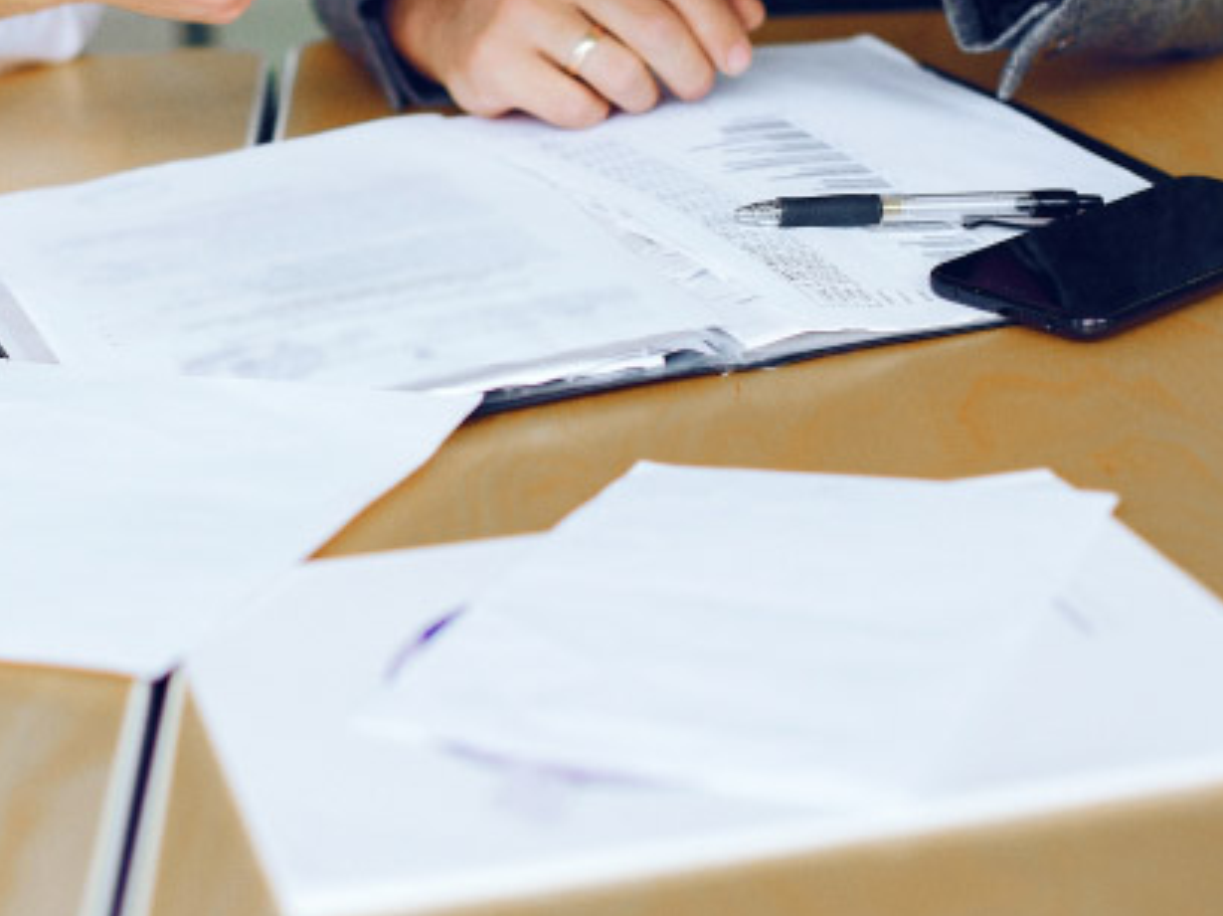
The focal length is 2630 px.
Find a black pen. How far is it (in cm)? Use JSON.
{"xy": [914, 207], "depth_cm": 97.0}
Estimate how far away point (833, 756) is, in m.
0.666
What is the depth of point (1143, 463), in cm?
80.2
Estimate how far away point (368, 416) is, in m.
0.838
